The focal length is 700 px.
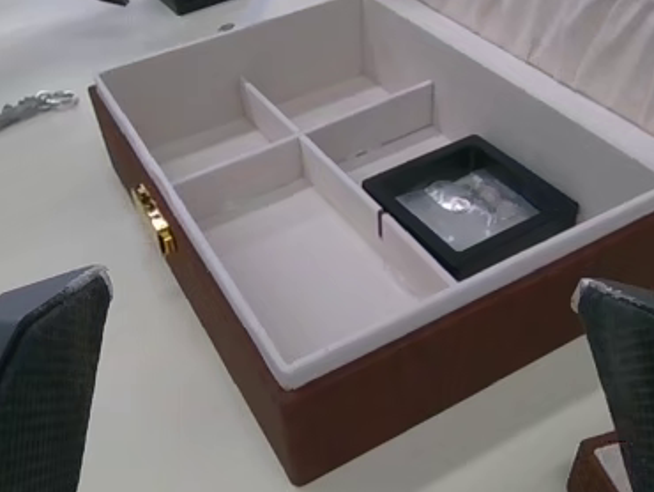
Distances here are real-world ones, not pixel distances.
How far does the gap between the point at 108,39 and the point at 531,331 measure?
38.7cm

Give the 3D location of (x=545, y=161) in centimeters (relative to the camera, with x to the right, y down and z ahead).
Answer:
(9.6, -3.7, 30.8)

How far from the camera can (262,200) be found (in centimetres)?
33.5

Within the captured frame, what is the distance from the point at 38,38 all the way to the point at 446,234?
1.221ft

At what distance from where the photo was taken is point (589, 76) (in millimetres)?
308

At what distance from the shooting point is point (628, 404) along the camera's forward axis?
93 millimetres

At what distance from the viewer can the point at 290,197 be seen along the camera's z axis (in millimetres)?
336

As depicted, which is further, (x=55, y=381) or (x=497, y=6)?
(x=497, y=6)

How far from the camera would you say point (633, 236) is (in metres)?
0.24

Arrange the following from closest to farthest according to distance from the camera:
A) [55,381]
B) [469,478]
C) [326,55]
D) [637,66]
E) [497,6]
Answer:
[55,381] → [469,478] → [637,66] → [497,6] → [326,55]

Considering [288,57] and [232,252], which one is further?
[288,57]

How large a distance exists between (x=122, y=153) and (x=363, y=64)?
0.16m

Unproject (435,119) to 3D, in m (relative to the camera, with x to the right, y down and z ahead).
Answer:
(0.057, -0.067, 0.367)

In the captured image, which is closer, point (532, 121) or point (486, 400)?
point (486, 400)

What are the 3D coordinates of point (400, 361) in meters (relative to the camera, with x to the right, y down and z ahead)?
(0.022, 0.036, 0.215)

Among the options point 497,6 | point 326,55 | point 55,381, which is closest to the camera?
point 55,381

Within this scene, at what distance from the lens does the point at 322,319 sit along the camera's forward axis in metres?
0.28

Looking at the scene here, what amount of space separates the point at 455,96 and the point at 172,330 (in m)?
0.18

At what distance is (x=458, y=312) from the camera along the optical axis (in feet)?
0.72

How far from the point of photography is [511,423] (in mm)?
248

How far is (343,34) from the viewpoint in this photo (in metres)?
0.39

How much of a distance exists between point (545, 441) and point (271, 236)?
0.14 m

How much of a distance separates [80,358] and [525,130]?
0.27 m
